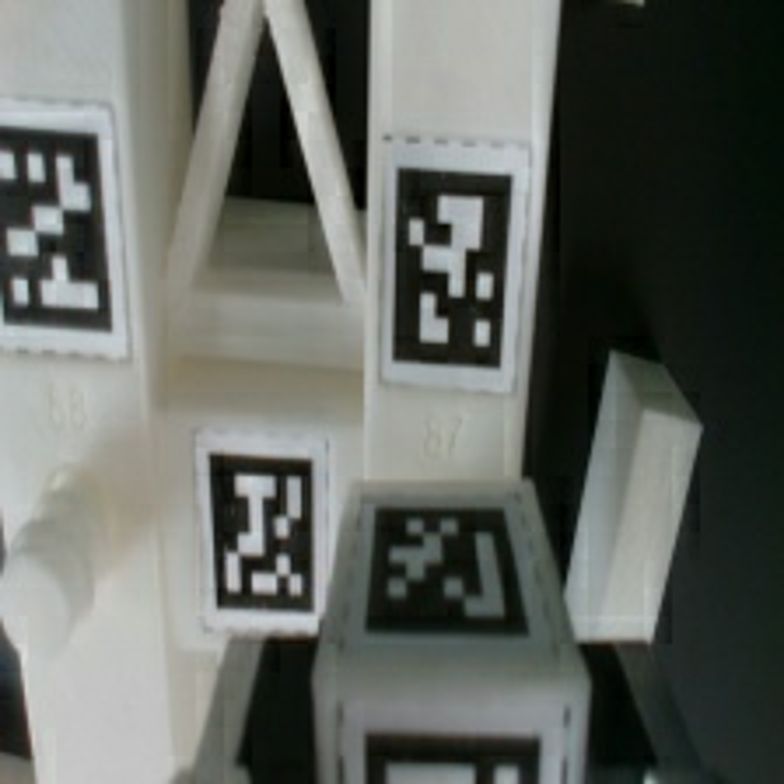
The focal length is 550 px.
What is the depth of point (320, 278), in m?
0.107
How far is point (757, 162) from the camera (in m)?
0.191
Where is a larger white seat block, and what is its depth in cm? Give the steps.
Location: (645, 439)
Edges: (587, 494), (680, 512)
Apparent span = √((680 - 587)² + (512 - 494)²) = 95 px
Physical span ≈ 3.3 cm
Depth = focal length × physical span / apparent span = 550 × 3.3 / 95 = 19.1 cm
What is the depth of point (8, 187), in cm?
9.0
